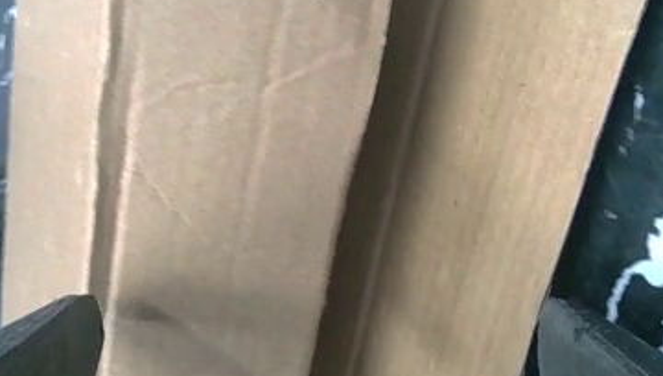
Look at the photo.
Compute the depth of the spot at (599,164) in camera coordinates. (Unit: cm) 14.8 cm
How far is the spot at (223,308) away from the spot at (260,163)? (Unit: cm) 3.2 cm
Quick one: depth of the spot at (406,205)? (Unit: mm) 182 mm
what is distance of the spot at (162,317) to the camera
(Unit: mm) 160 mm
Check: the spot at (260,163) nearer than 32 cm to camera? yes
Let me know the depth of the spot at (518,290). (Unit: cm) 15.8 cm
